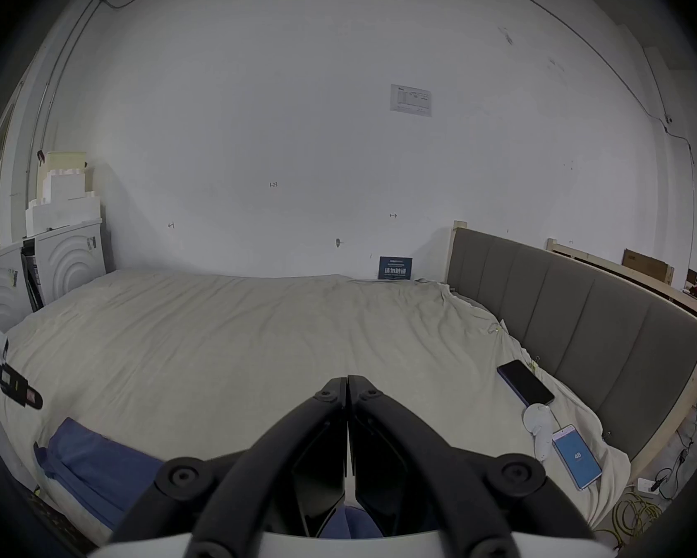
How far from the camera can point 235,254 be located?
3.840ft

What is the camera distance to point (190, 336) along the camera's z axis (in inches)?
22.37

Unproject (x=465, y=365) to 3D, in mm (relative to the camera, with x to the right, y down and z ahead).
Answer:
(295, 219, 522)

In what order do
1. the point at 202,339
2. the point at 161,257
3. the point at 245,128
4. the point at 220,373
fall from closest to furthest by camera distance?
the point at 220,373 → the point at 202,339 → the point at 245,128 → the point at 161,257

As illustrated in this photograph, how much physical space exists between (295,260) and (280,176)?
43.7 cm

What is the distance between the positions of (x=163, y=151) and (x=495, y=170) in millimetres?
1933

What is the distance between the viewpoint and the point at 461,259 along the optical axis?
101.4 cm

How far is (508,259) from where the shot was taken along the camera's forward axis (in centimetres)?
67.0

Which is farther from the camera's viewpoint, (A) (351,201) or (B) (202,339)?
(A) (351,201)

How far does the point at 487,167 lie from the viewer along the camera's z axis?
3.554 ft

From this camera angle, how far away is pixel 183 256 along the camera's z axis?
1152mm

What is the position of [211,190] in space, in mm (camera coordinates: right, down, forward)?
(-728, -470, 1060)

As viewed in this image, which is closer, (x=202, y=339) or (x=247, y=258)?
(x=202, y=339)

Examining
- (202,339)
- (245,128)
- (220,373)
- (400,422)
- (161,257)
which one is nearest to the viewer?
(400,422)

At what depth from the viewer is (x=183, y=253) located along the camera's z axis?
1.148m

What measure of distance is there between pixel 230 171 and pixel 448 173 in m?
1.145

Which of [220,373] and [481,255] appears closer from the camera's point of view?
[220,373]

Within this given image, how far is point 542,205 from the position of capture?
3.790 ft

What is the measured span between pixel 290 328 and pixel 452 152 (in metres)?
1.163

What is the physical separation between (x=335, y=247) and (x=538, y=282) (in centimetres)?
91.9

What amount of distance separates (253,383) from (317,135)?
109.1 centimetres

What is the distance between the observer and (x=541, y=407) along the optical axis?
322mm

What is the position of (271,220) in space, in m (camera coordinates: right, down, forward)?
(-0.392, -0.297, 1.133)
